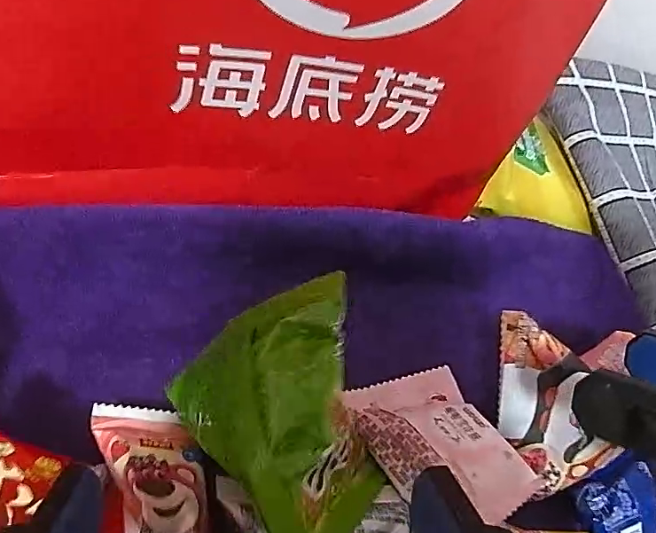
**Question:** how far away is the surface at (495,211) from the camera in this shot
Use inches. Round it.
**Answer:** 11

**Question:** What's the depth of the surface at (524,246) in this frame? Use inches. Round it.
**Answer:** 11

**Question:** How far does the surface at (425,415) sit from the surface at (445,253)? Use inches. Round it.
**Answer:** 3

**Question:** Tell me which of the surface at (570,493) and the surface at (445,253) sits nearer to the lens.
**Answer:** surface at (570,493)

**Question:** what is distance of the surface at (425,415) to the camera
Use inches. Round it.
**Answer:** 8

